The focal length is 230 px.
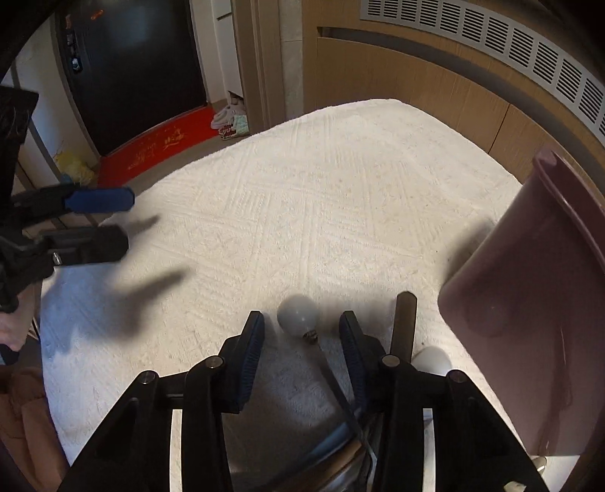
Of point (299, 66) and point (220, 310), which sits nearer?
point (220, 310)

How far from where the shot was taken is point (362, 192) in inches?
7.05

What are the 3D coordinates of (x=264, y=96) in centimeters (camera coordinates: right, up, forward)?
(-9.4, 41.6, 49.4)

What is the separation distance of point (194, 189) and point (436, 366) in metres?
0.230

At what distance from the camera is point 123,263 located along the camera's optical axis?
0.151 m

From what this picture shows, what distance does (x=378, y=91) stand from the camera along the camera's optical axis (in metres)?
0.348

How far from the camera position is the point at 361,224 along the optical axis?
0.162 meters

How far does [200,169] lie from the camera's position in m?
0.205

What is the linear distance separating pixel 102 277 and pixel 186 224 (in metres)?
0.093

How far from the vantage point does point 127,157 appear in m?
1.226

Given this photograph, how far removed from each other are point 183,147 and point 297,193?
1.384 m

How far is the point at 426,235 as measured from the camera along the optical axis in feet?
0.510

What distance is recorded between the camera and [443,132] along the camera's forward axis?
24.9 centimetres

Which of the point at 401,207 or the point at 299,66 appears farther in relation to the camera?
the point at 299,66

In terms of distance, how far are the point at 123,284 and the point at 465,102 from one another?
18.14 inches

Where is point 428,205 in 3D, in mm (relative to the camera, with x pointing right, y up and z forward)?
(107, 43, 172)

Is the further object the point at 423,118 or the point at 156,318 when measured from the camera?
the point at 423,118
